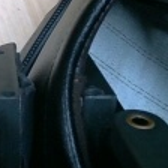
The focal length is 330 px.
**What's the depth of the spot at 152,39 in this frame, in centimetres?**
20.6 cm

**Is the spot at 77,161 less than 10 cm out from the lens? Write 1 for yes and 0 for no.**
1

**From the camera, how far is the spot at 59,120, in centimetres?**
7.6 cm

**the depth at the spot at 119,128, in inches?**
2.9 in

